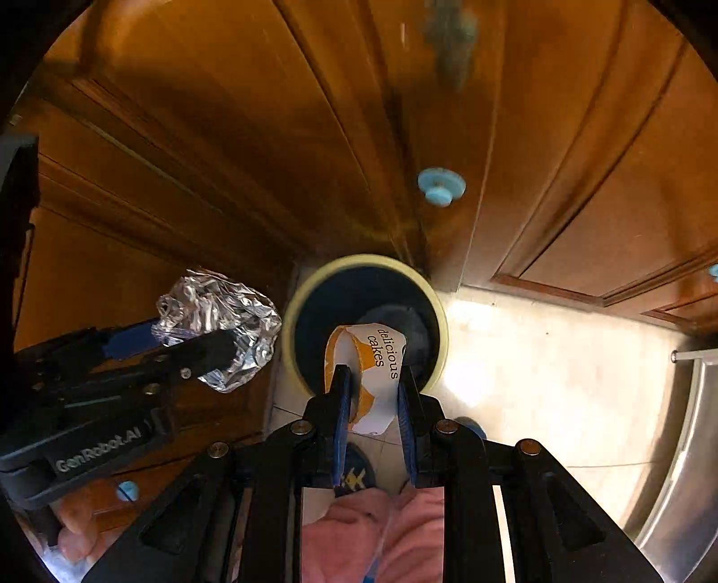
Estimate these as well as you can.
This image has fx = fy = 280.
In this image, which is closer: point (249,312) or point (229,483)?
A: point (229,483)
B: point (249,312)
A: point (229,483)

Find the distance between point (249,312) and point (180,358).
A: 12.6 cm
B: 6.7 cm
B: 6.7 cm

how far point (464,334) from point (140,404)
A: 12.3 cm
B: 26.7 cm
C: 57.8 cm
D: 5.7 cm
C: 57.8 cm

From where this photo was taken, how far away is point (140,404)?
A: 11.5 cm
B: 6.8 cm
B: 6.8 cm

